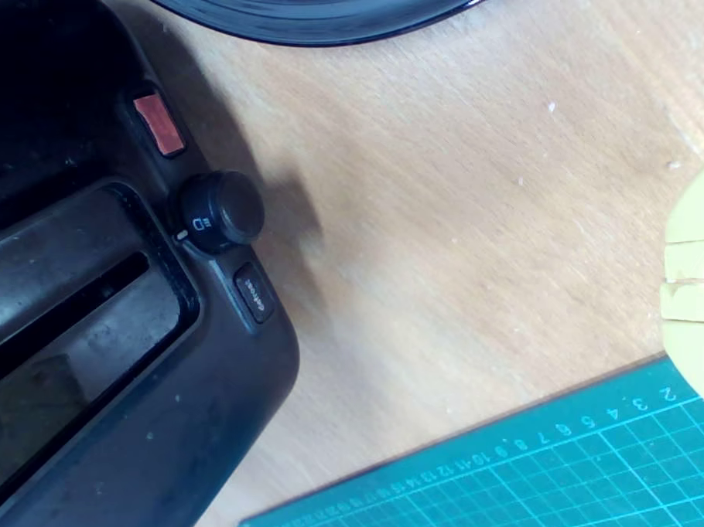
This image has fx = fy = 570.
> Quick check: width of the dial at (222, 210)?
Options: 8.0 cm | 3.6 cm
3.6 cm
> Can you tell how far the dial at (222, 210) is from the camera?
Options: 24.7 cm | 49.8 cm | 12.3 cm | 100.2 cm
24.7 cm
